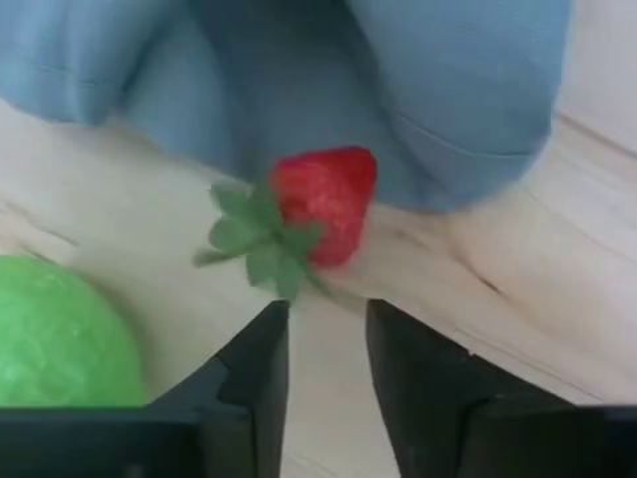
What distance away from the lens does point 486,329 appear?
125mm

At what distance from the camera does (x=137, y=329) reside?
0.137 meters

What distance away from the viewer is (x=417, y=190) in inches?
4.82

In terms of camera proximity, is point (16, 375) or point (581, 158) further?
point (581, 158)

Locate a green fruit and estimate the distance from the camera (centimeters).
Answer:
[28,331], 9.8 centimeters

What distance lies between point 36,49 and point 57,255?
67mm

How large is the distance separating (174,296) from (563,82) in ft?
0.424

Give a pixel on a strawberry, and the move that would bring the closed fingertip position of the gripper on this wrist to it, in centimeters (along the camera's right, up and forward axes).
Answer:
(317, 206), offset (-0.3, 2.7, -0.8)

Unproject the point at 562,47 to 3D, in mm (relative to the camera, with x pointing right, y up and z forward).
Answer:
(48, 38, 88)

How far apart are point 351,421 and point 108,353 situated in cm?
7.2

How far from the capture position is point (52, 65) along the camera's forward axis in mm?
102

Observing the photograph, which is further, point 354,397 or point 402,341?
point 354,397

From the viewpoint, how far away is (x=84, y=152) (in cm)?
13.9

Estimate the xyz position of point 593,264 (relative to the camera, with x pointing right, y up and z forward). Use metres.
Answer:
(0.074, -0.007, 0.121)

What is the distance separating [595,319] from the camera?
0.121 m

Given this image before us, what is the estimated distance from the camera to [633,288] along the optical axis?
0.395ft

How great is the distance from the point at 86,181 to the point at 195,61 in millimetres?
64

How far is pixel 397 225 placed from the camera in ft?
0.418
